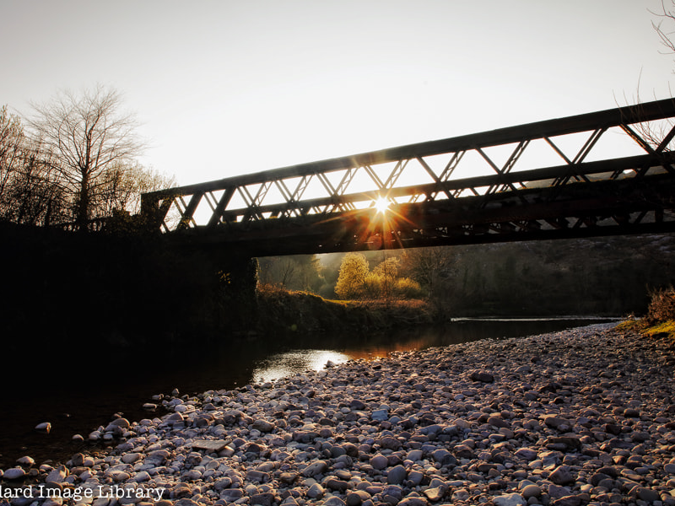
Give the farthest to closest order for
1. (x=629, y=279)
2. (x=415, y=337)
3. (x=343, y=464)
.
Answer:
(x=629, y=279) → (x=415, y=337) → (x=343, y=464)

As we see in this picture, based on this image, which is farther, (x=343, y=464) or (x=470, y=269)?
(x=470, y=269)

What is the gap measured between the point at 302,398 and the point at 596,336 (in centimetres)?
1426

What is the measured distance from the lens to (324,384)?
33.4 ft

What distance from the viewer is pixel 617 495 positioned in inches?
151

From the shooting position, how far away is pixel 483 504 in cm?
385

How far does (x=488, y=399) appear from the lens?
292 inches

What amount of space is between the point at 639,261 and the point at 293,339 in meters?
55.8

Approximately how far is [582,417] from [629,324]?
51.2 feet

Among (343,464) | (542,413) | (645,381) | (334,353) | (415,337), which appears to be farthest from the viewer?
(415,337)

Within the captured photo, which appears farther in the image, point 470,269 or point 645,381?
point 470,269

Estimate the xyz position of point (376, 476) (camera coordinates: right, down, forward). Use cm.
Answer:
(46, 261, 465)

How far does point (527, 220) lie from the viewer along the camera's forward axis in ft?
47.5

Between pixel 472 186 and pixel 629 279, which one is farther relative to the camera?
pixel 629 279

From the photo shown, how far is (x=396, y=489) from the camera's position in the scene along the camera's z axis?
4.22 m

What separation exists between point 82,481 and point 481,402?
6210 mm

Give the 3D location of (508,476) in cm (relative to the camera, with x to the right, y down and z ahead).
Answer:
(188, 246, 441)

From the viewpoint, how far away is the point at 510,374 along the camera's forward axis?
9.48m

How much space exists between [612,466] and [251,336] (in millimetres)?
23241

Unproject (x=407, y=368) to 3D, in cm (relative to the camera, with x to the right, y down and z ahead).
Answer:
(203, 337, 1169)

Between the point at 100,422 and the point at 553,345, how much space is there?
14.5 metres

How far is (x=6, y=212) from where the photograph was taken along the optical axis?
16.5m

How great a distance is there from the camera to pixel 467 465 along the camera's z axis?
4795 millimetres
